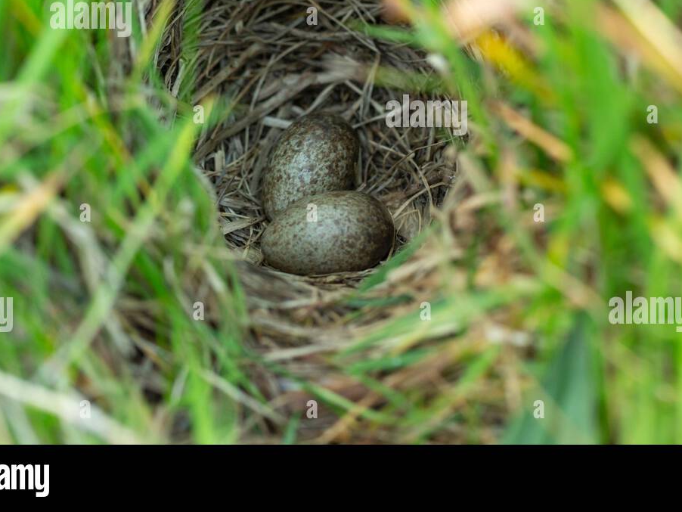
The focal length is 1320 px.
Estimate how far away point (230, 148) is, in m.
0.245
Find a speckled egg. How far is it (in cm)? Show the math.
Pixel: (329, 234)
Opposite edges: (261, 246), (392, 224)
Span in the image = √((392 - 261)² + (246 - 224)²) = 133 px
Physical span ≈ 2.2 cm
Depth = focal length × physical span / span in the image = 1320 × 2.2 / 133 = 21.8 cm
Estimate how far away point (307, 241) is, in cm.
22.2
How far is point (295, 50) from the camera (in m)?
0.248
